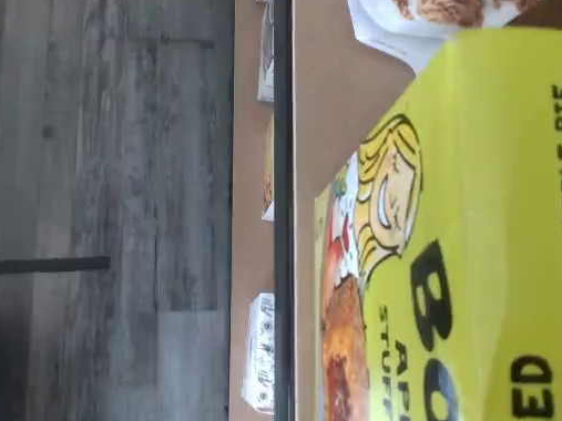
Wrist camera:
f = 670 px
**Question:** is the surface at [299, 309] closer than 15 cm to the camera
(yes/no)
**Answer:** no

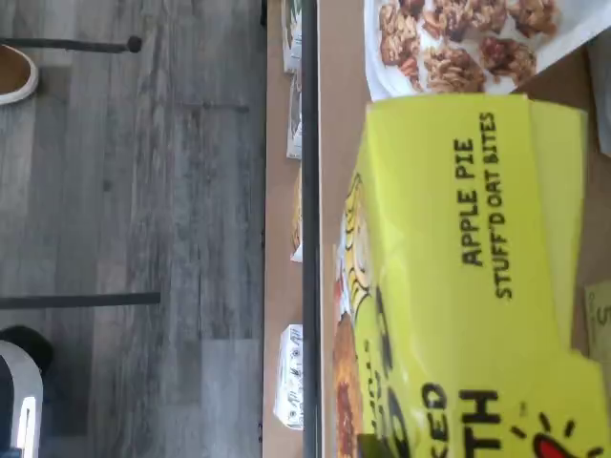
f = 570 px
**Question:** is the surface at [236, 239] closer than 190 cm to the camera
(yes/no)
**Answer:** yes

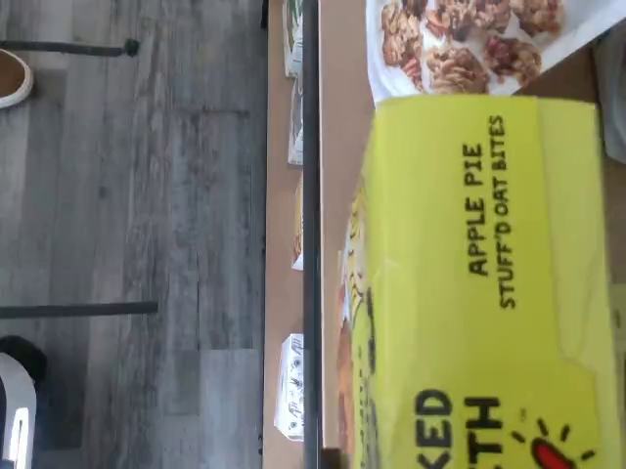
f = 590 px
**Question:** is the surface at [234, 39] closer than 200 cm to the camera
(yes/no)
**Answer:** yes

